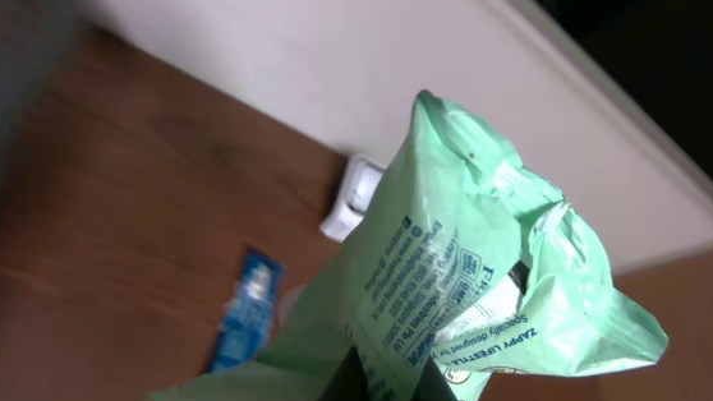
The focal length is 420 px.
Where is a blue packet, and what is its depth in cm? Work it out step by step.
Location: (244, 327)
Endpoints: (228, 310), (272, 320)
Apparent size = √((272 - 228)² + (320 - 310)²) = 45 px
True size ≈ 5.9 cm
Depth = focal length · true size / apparent size = 420 · 5.9 / 45 = 55.1 cm
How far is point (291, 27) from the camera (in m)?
0.53
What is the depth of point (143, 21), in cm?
54.2
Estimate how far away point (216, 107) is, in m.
0.63
